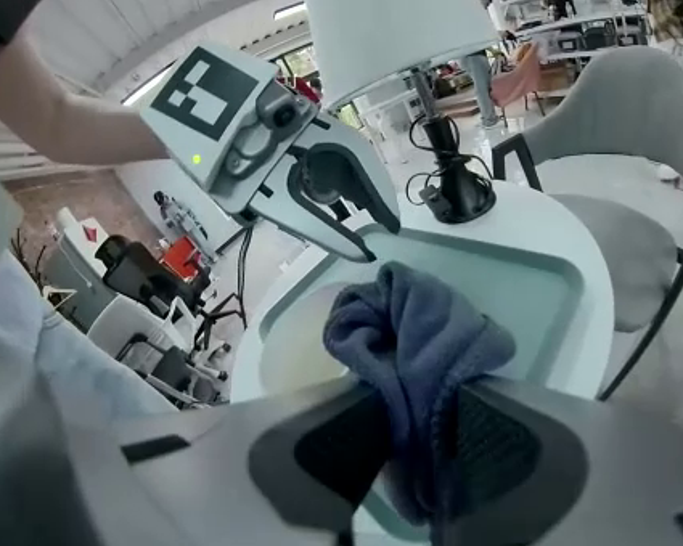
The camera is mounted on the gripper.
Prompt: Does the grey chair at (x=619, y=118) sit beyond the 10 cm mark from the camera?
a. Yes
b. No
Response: a

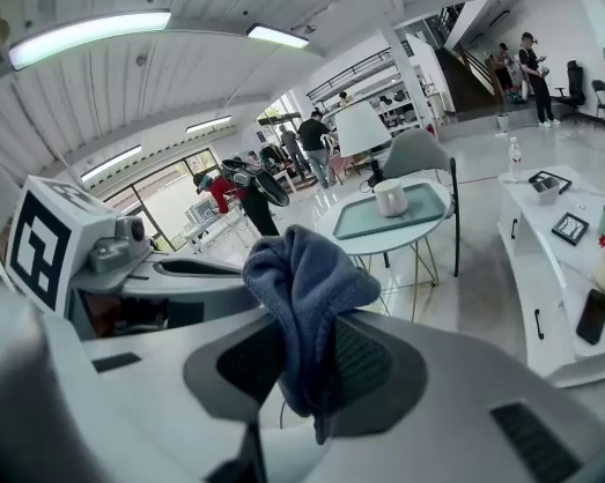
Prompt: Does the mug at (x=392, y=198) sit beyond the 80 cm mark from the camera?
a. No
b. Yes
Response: a

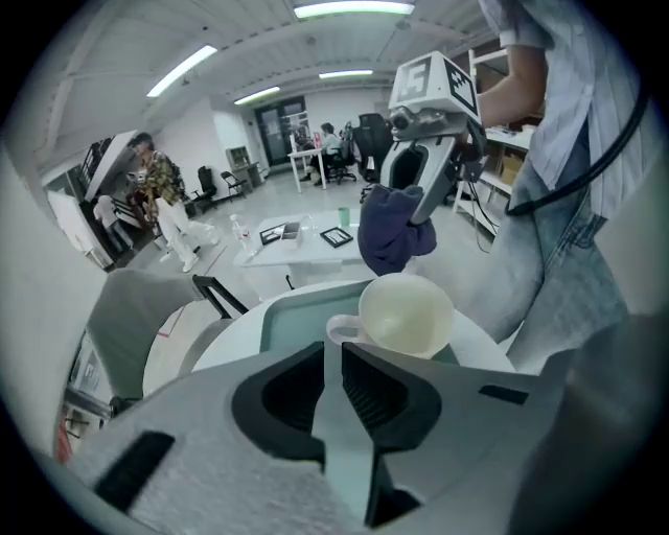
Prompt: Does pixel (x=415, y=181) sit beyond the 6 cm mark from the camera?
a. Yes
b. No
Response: a

